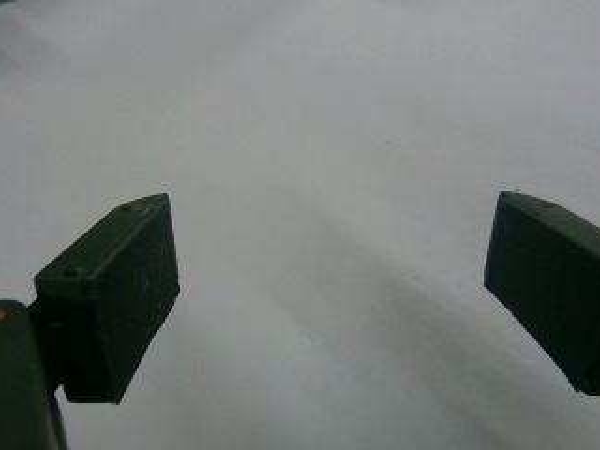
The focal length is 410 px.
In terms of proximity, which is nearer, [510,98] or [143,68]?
[510,98]

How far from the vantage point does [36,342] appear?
62 millimetres

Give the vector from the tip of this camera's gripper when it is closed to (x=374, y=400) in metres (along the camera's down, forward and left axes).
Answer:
(0.046, 0.013, -0.013)

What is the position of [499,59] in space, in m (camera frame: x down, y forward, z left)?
(-0.074, 0.180, -0.089)

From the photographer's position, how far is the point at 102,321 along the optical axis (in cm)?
6.9

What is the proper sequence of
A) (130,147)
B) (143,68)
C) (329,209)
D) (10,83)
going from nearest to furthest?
(329,209), (130,147), (143,68), (10,83)

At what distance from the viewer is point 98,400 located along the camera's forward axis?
0.073 m

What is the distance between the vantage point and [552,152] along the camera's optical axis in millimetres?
152

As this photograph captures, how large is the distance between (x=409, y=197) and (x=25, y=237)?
0.592 ft

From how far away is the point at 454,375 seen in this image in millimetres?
124

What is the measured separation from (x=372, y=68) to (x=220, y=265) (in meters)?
0.118

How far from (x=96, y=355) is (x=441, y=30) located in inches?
7.92

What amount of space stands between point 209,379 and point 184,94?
14.9 cm

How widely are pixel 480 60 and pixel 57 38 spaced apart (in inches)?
10.78

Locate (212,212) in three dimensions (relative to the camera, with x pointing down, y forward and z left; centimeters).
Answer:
(-0.5, 17.7, 3.8)

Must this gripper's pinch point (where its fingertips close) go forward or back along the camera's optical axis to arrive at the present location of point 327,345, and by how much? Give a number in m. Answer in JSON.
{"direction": "forward", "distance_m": 0.026}

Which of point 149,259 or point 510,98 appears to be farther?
point 510,98

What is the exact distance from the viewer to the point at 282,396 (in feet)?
0.436

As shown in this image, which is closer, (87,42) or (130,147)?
(130,147)

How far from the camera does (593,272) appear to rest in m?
0.070

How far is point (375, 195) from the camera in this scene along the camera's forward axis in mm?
162

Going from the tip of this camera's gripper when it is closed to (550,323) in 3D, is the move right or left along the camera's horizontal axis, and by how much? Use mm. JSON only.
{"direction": "right", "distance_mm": 41}

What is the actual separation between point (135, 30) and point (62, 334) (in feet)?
0.811

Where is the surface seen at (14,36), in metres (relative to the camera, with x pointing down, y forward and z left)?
(-0.138, 0.297, 0.209)

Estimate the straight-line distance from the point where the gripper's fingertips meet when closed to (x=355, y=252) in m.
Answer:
0.041

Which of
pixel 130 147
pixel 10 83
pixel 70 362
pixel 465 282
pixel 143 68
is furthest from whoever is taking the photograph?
pixel 10 83

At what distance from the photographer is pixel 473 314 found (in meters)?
0.131
